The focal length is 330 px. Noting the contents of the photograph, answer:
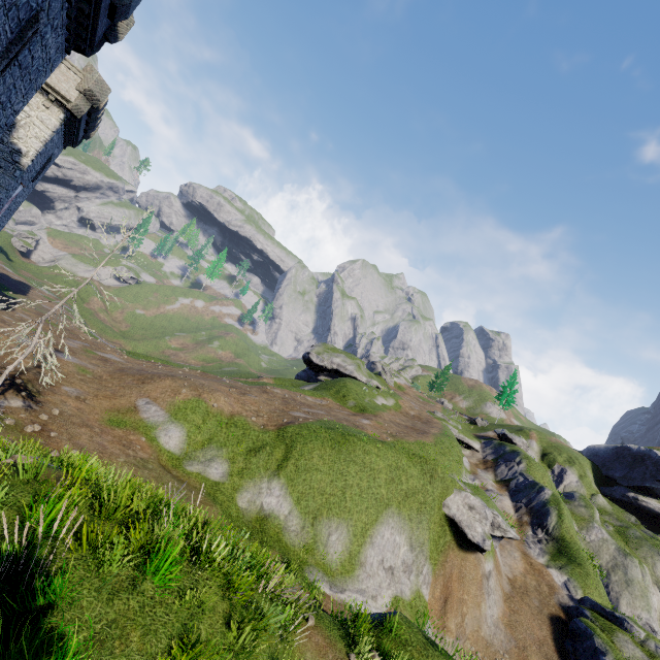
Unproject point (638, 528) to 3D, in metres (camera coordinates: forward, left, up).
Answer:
(38.56, -36.09, -23.20)

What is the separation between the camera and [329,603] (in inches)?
560

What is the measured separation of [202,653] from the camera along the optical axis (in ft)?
18.1

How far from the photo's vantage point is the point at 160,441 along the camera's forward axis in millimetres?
17531

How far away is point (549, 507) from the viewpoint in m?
29.4

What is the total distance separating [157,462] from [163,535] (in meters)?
10.5

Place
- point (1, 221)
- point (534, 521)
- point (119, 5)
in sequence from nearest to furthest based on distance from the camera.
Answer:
point (119, 5), point (1, 221), point (534, 521)

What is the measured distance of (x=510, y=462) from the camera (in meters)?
38.9

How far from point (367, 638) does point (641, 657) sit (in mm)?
20804

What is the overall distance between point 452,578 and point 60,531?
20566mm

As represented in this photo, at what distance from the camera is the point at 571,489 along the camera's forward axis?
43094mm

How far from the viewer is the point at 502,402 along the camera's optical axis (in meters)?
57.9

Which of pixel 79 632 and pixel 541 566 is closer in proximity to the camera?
pixel 79 632

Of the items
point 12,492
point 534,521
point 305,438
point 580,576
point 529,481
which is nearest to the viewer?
point 12,492

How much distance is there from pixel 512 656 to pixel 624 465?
1729 inches

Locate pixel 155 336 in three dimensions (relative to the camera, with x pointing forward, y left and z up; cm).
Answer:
(7700, 4079, -156)

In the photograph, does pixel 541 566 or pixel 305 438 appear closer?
pixel 305 438

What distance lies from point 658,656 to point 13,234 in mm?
114991

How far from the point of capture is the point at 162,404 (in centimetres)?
1956

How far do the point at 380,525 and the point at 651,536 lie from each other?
39.7 m

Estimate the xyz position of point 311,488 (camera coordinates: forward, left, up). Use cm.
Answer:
(1872, 102, -898)

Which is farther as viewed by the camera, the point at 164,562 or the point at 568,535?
the point at 568,535

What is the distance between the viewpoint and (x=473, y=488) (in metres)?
22.7
